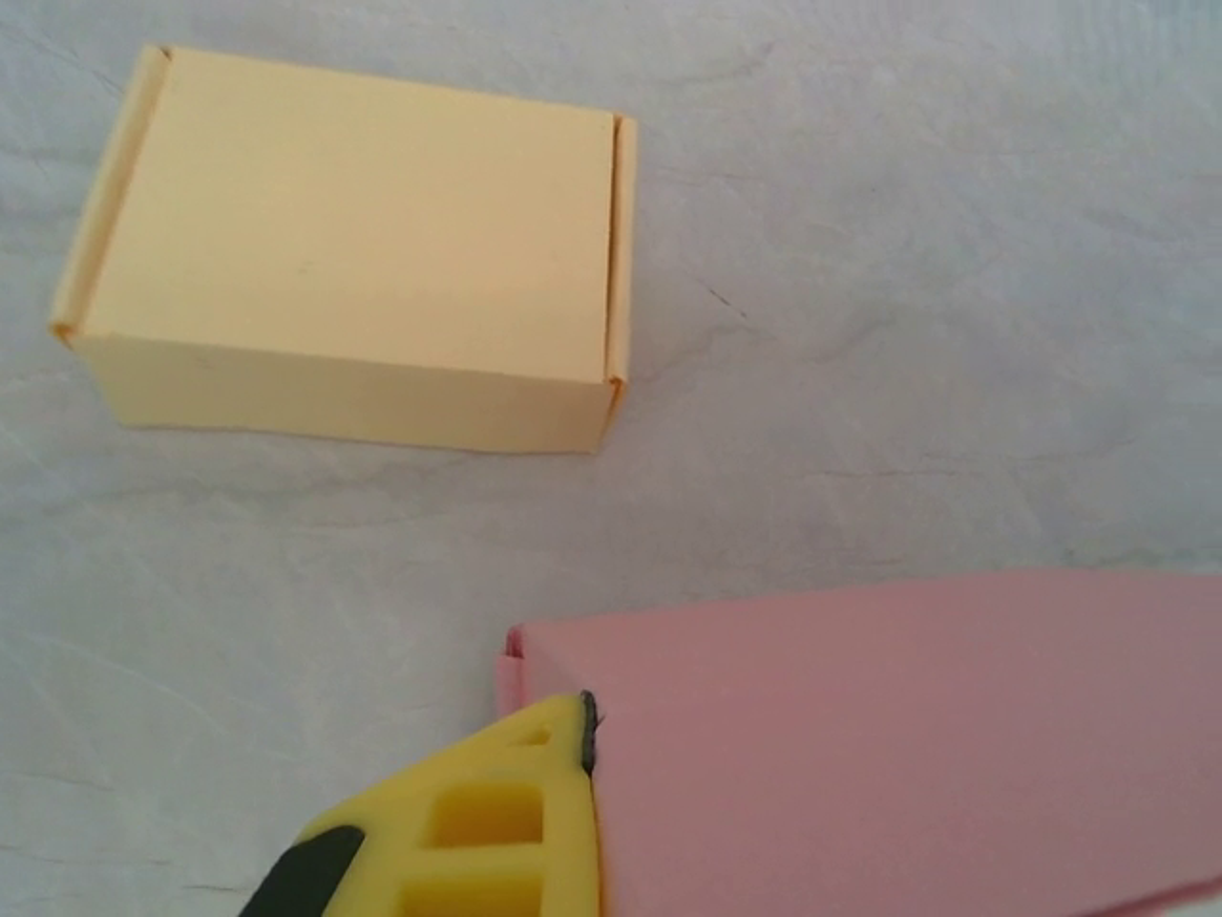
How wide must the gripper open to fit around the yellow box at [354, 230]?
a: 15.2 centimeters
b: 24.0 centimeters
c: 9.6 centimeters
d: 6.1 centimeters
a: 15.2 centimeters
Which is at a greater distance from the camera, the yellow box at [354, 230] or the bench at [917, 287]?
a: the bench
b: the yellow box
a: the bench
